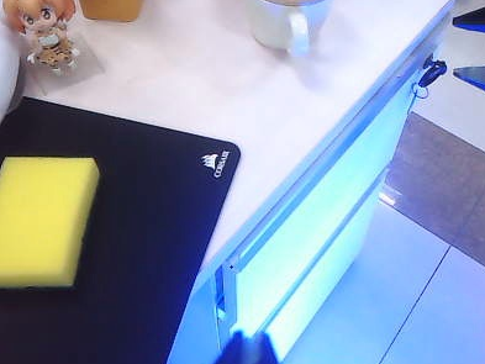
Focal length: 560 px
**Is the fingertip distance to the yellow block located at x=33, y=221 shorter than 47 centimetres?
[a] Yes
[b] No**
a

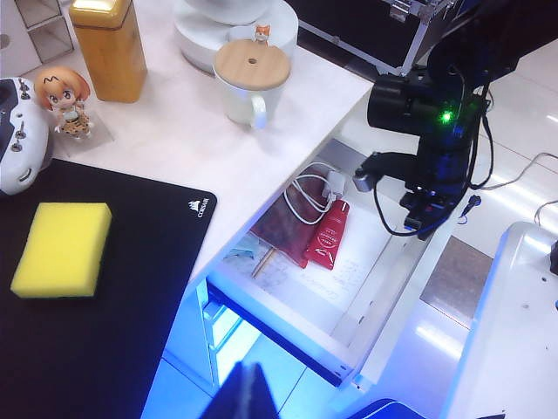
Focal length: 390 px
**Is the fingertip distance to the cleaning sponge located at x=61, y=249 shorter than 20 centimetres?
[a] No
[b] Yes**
a

